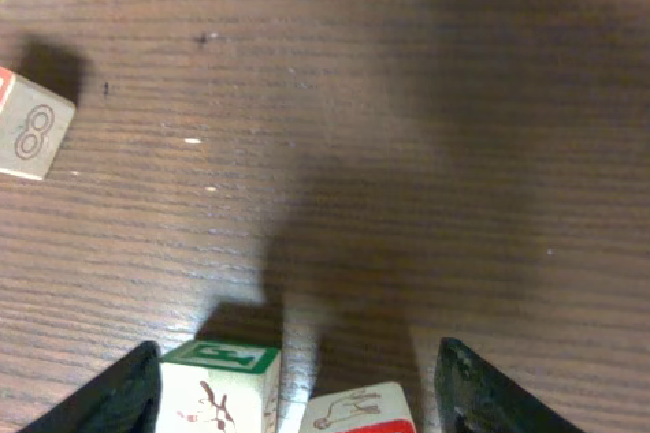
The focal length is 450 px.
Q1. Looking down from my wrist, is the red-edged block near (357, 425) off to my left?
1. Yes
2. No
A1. 2

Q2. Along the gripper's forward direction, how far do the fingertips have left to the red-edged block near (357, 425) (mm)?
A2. 8 mm

